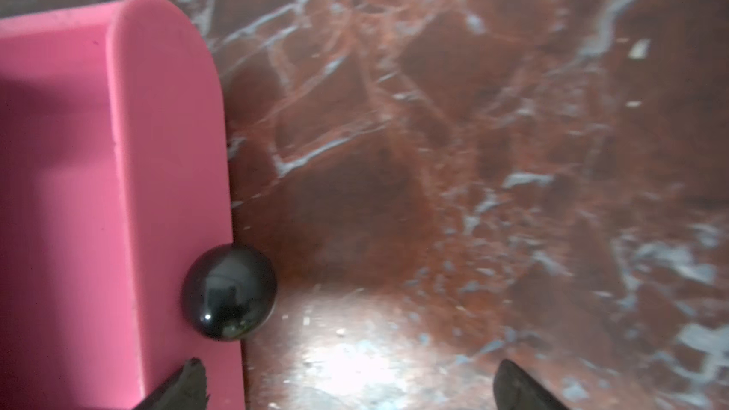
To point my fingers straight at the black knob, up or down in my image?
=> up
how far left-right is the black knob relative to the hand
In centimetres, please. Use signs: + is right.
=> -3.7
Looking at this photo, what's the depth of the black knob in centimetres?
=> 9.0
